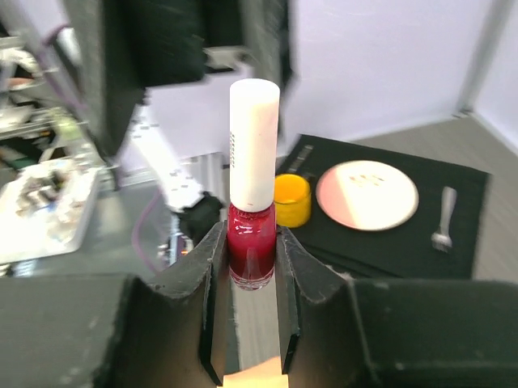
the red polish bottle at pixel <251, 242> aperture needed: 16 millimeters
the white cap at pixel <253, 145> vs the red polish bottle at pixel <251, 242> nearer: the white cap
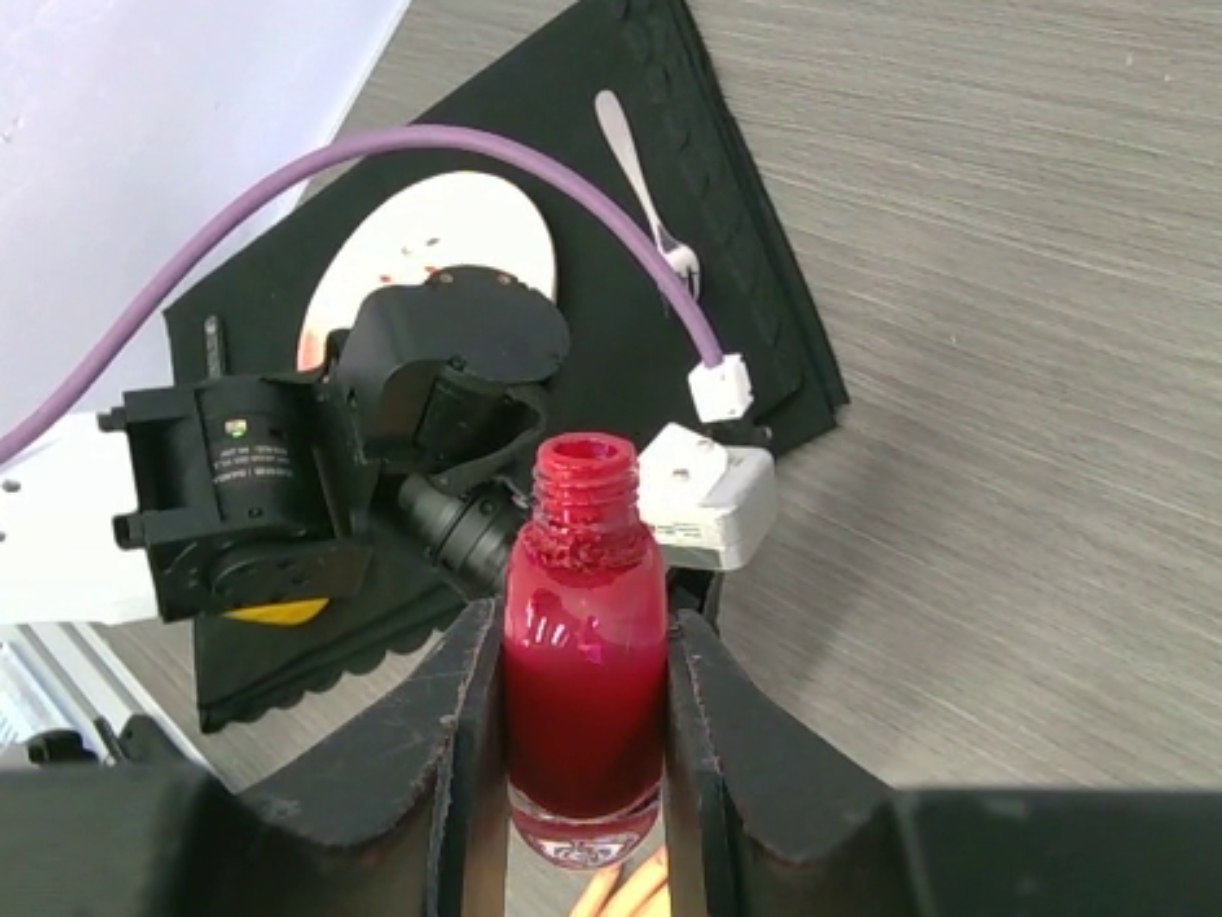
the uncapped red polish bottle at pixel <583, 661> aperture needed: 20 millimeters
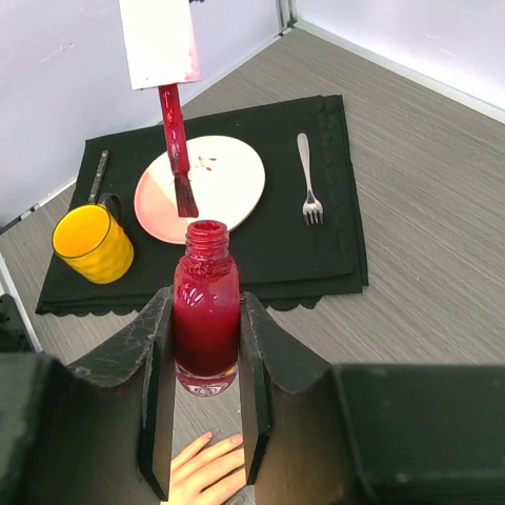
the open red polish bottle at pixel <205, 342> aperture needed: 20 millimeters
